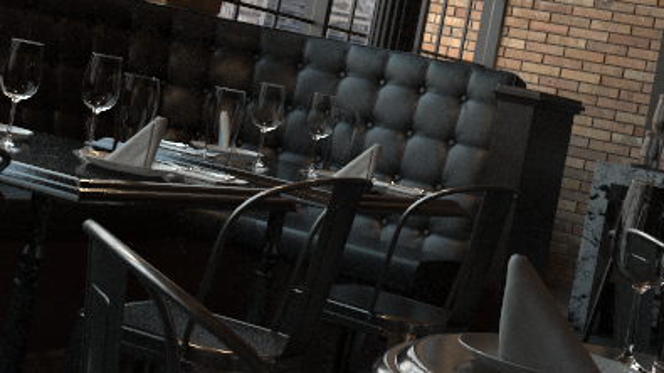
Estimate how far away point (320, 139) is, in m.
4.532
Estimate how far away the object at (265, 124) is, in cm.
437.1
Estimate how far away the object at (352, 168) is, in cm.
438.8
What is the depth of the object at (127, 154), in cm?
343.3
